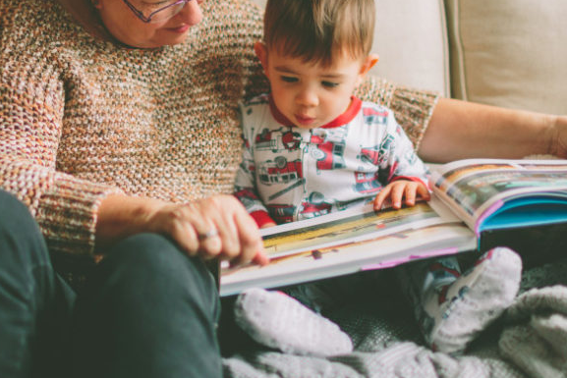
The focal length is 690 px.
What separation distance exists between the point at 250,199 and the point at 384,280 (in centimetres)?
25

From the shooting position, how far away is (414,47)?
1368mm

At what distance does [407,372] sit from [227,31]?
0.60m

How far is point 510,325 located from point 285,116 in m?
0.47

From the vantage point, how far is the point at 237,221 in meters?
0.82

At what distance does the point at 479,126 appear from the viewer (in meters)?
1.22

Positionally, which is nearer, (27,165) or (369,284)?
(27,165)

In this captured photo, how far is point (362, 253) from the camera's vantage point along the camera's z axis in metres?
0.89

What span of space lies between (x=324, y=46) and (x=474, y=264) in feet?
1.25

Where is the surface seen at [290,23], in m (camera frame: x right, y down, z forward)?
(0.01, -0.25, 1.04)

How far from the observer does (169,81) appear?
42.5 inches

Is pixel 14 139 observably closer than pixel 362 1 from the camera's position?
Yes

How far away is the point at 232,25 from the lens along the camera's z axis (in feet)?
3.75

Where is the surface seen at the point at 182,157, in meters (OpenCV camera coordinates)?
(-0.16, -0.05, 1.09)

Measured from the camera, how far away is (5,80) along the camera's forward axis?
0.93 meters

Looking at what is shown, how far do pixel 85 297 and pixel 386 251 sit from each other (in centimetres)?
37

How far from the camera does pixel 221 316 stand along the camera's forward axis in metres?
1.03

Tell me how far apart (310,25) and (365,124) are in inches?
8.4

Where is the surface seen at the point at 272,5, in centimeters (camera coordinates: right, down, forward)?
(-2, -29, 108)

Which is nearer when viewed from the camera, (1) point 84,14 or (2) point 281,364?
(2) point 281,364

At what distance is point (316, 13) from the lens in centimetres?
103
